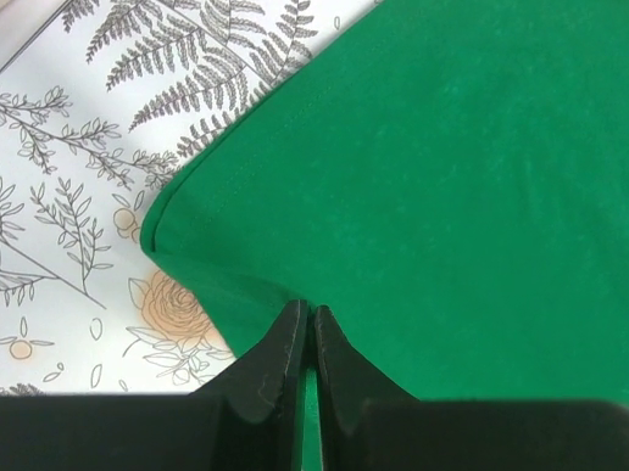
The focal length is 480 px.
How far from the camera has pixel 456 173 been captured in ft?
0.821

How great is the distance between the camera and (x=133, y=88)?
0.201 meters

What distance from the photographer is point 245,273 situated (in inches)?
9.09

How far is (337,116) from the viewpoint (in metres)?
0.224

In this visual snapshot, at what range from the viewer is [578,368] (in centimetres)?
31.1

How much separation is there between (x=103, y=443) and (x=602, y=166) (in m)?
0.308

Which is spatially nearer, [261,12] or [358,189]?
[261,12]

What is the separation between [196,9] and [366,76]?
0.079 metres

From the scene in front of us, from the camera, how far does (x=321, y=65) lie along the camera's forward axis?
0.216 metres

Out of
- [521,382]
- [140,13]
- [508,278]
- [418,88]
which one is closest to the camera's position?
[140,13]

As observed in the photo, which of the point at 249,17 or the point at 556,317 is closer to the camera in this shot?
the point at 249,17

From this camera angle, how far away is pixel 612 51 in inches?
10.12

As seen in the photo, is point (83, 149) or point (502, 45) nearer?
point (83, 149)

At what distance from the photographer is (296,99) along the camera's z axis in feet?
0.711

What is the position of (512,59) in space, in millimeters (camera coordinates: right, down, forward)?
(99, -89, 242)

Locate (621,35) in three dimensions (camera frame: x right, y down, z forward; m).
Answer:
(0.163, -0.106, 0.256)

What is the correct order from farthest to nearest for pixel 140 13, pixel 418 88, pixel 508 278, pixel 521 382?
pixel 521 382 > pixel 508 278 > pixel 418 88 > pixel 140 13

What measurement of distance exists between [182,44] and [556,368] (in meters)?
0.288

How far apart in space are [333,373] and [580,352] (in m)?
0.282

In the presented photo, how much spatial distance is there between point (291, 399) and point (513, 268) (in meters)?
0.231

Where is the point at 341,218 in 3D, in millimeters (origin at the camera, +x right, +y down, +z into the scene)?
(14, -8, 238)

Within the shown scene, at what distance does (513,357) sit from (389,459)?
0.968 ft

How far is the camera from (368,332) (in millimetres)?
260
